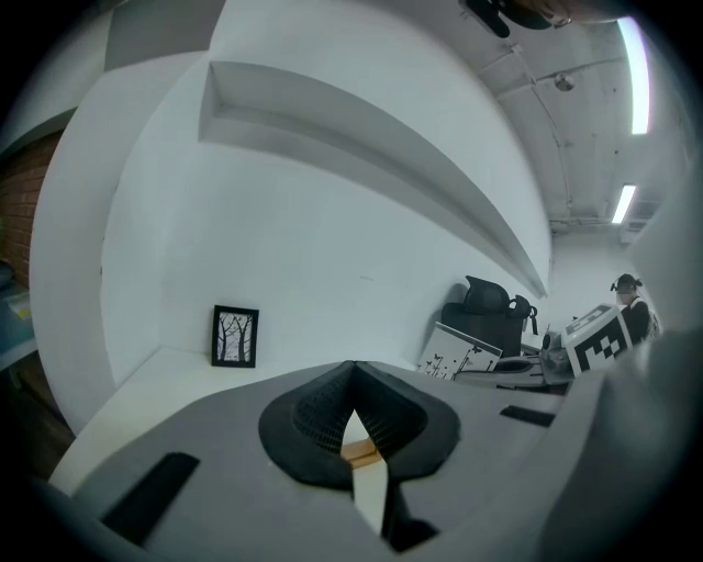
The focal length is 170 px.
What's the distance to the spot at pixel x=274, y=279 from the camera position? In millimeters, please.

About 408 millimeters from the camera.

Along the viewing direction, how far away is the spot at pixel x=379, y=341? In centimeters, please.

56.9 centimeters.

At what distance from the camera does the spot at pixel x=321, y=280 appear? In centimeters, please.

46.4 centimeters, roughly.

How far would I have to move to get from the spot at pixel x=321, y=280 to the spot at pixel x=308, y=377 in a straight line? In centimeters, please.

It comes to 39.0 centimeters.

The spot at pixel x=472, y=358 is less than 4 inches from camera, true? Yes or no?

no

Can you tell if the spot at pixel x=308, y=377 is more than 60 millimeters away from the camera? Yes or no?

yes

